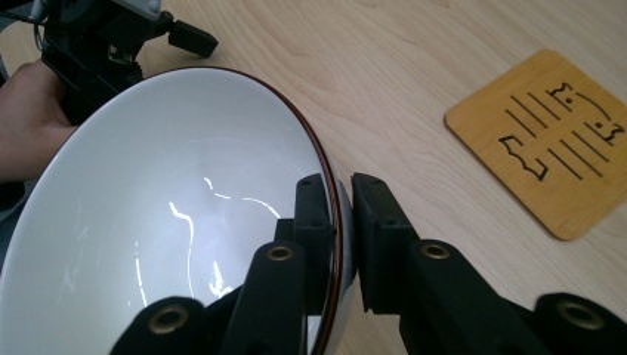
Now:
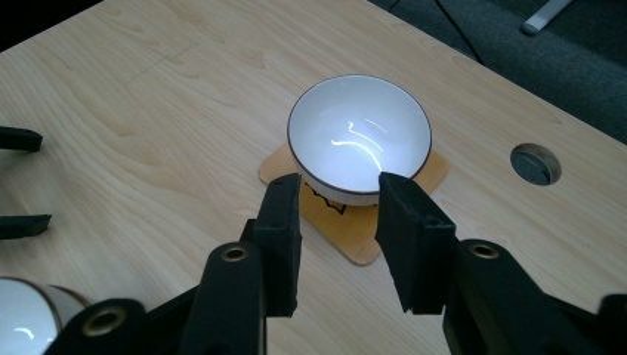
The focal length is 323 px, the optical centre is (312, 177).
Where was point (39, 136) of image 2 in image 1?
[215, 42]
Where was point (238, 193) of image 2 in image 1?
[421, 136]
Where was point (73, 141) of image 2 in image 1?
[245, 53]
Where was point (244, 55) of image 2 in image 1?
out of view
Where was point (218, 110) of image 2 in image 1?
[397, 44]
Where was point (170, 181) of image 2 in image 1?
[347, 110]
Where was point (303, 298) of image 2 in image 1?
[492, 260]
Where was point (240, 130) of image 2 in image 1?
[422, 70]
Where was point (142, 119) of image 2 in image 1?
[316, 41]
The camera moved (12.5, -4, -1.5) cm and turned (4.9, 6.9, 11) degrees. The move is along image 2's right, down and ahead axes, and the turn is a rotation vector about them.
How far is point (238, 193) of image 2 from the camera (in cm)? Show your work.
Same point in image 1: (421, 136)
Lens distortion: small
Corrected for the turn = (421, 136) rotated by (-4.9, -6.9, -11) degrees = (372, 149)
Disparity in x = 372 - 238 = 134 px
Pixels from centre = 372 - 312 = 60 px
Depth = (focal length * move right - pixels from centre * move ahead) / disparity = (323 * 12.5 - 60 * (-1.5)) / 134 = (4037.5 - (-90)) / 134 = 4127.5 / 134 = 30.8 cm
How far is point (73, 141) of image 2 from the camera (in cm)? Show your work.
Same point in image 1: (245, 53)
Lens distortion: small
Corrected for the turn = (245, 53) rotated by (-4.9, -6.9, -11) degrees = (185, 98)
Disparity in x = 185 - 73 = 112 px
Pixels from centre = 185 - 312 = -127 px
Depth = (focal length * move right - pixels from centre * move ahead) / disparity = (323 * 12.5 - (-127) * (-1.5)) / 112 = (4037.5 - 190.5) / 112 = 3847 / 112 = 34.3 cm
